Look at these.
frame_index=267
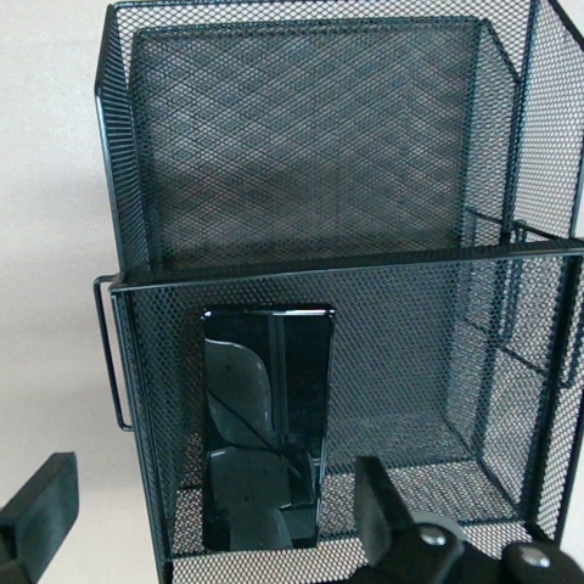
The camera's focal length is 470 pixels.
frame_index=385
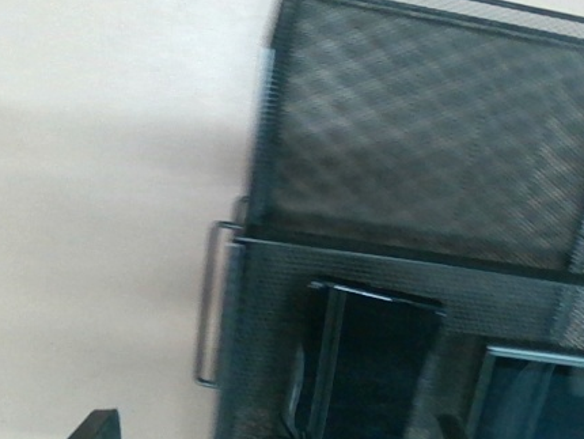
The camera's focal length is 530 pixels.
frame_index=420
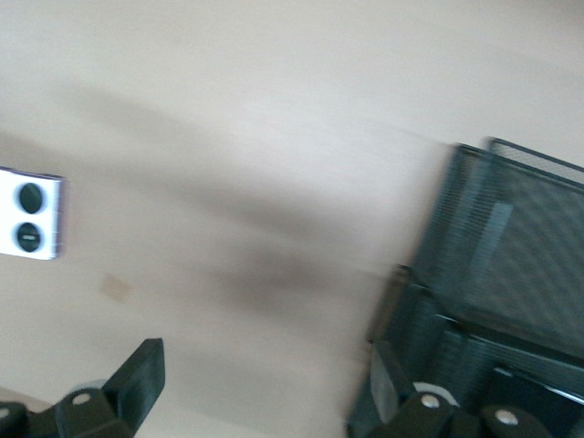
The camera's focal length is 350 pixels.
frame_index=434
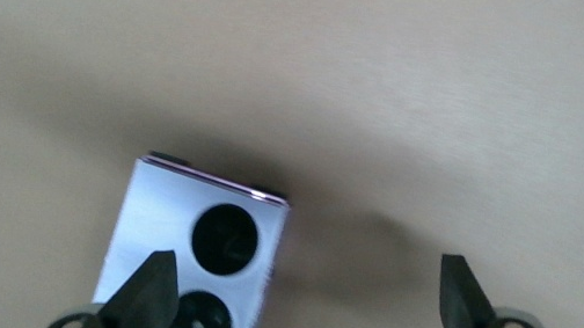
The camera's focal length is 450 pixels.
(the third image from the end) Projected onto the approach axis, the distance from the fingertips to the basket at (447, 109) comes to 9 inches.
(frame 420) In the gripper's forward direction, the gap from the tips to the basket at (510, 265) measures 8 inches.
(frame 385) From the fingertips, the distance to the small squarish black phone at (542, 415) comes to 7 inches.
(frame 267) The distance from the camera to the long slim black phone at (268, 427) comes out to 10 inches.
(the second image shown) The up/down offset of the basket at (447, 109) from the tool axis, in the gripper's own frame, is 5 inches up.
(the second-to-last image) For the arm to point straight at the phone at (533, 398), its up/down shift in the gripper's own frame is 3 inches down.
